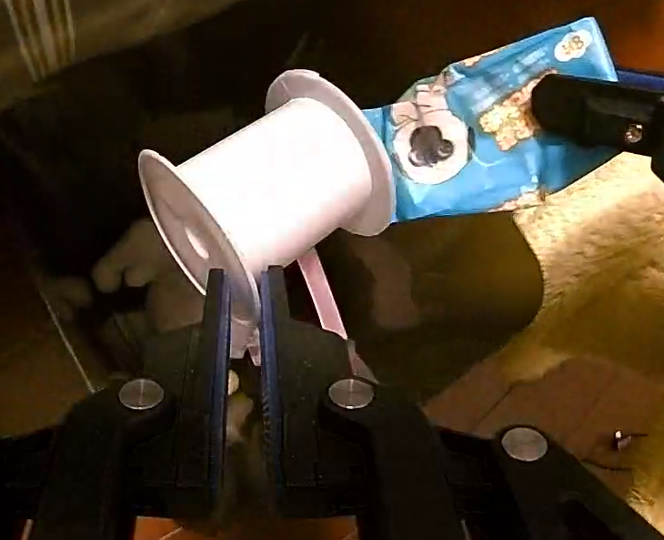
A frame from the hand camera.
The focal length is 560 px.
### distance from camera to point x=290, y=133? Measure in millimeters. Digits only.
130

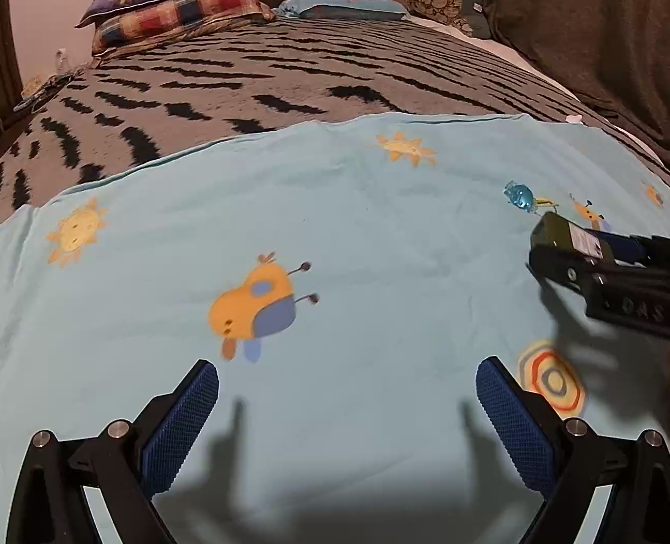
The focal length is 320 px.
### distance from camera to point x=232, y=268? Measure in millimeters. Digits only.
178

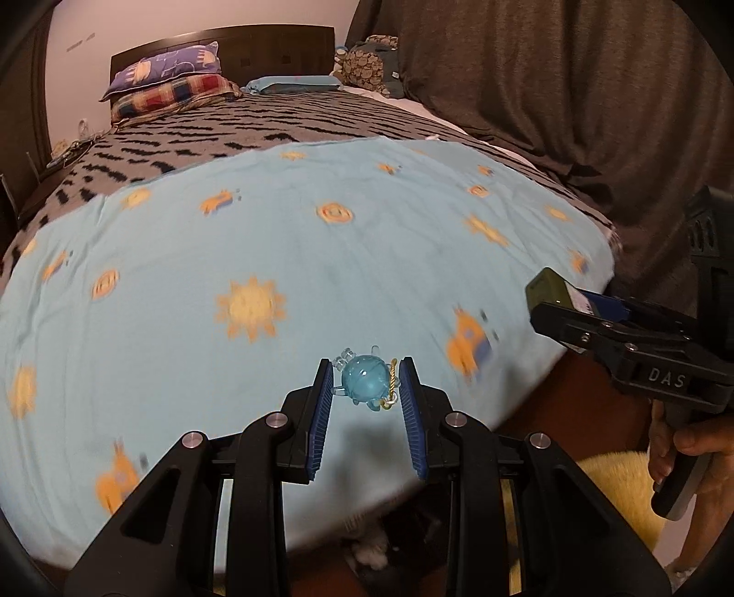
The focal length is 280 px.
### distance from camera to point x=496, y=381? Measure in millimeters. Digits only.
218

